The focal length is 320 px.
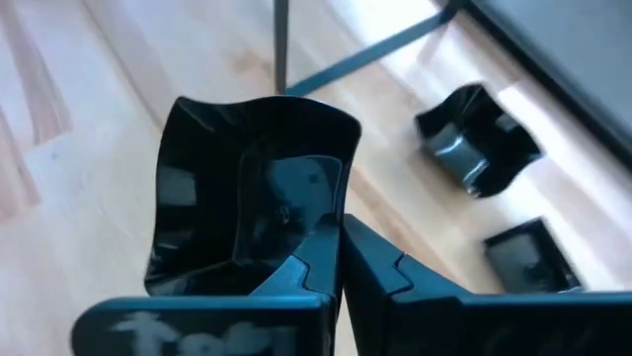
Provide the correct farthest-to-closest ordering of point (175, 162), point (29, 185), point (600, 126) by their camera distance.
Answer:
point (600, 126) > point (29, 185) > point (175, 162)

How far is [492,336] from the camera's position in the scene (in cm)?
3.7

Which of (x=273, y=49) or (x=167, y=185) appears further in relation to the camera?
(x=273, y=49)

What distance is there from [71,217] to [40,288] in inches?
2.00

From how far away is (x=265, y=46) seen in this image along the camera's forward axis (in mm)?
316

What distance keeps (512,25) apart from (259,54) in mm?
271

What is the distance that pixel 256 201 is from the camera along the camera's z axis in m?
0.14

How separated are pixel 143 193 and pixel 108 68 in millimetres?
129

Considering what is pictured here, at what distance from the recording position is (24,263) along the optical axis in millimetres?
223

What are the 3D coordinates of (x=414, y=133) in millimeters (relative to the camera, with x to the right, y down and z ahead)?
(93, -39, 297)

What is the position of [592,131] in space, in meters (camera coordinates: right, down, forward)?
(0.276, -0.044, 0.314)

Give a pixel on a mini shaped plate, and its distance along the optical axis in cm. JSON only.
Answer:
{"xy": [251, 193], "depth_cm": 13.5}

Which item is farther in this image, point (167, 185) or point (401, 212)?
point (401, 212)

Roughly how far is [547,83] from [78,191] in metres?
0.45

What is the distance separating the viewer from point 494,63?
33.9cm

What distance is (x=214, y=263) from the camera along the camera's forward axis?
139mm

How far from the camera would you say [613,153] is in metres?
0.31

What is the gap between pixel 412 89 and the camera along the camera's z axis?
0.32 m
